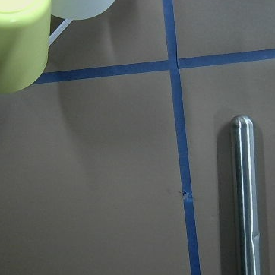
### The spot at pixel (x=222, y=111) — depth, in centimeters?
35

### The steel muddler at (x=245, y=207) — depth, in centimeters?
34

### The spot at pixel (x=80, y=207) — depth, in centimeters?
36

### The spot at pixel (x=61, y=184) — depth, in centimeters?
36

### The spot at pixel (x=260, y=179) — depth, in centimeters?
36

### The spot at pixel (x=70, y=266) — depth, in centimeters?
37

